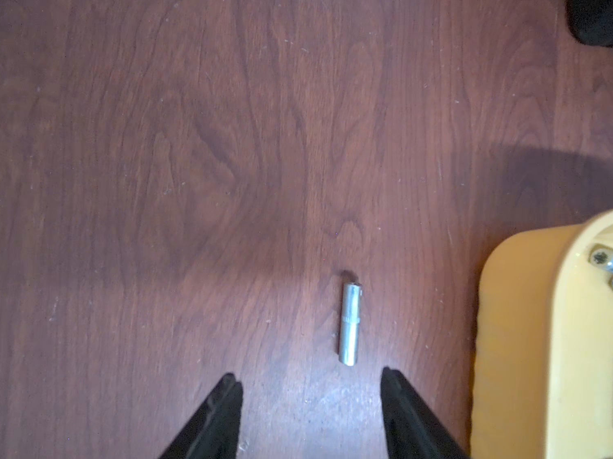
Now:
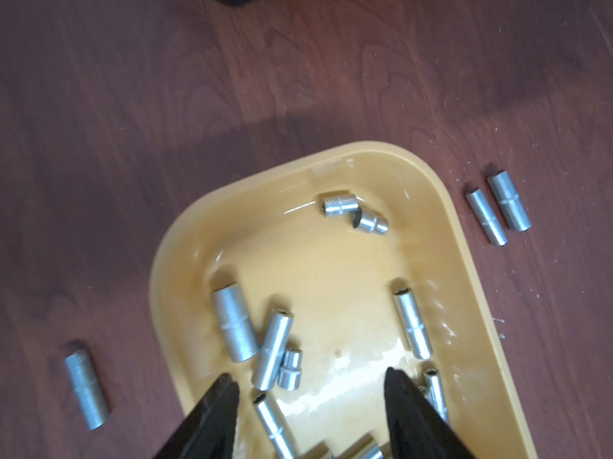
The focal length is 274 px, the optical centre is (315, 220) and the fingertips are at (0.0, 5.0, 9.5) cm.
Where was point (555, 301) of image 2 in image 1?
out of view
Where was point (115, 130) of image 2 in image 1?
[451, 99]
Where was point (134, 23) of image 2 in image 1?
[498, 16]
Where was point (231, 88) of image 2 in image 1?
[552, 111]
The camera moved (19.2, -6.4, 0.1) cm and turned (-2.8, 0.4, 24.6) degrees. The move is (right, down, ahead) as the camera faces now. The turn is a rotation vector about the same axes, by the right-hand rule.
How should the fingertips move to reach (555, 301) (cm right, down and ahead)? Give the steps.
Match in image 1: out of view, so can't triangulate
Depth by eye: about 23.4 cm
Right of the camera: about 20.6 cm
Down from the camera: about 6.5 cm
Offset = (right, down, depth) - fingertips = (20.6, 6.5, 23.4) - (0.0, 5.0, 9.5) = (20.6, 1.5, 13.9) cm
Between the fingers? no
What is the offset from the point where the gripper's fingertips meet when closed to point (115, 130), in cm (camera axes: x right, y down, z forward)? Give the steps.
Match in image 1: (451, 99)
Lens distortion: small
Without the rotation = (451, 99) rotated by (2.8, -0.4, -24.6) degrees = (385, 36)
Disparity in x = 385 - 115 = 270 px
Pixels from centre = 385 - 315 = 70 px
Depth = (focal length * move right - pixels from centre * move ahead) / disparity = (274 * 19.2 - 70 * 0.1) / 270 = (5260.8 - 7) / 270 = 5253.8 / 270 = 19.5 cm
Right of the camera: about -14.3 cm
Down from the camera: about -6.1 cm
Offset = (right, down, depth) - fingertips = (-14.3, -6.1, 19.5) - (0.0, 5.0, 9.5) = (-14.3, -11.1, 10.0) cm
Between the fingers? no
